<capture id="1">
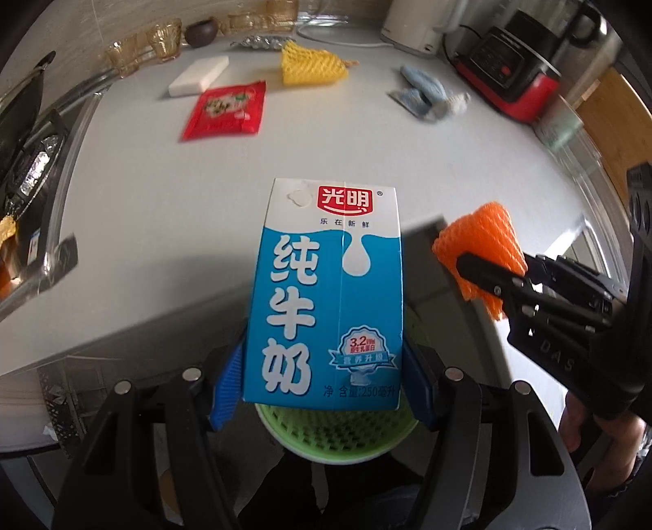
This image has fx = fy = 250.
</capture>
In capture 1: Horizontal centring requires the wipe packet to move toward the right.
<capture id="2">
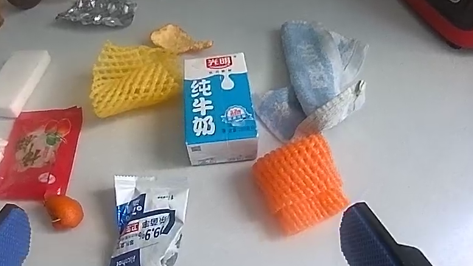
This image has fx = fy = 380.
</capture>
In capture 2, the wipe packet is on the left.
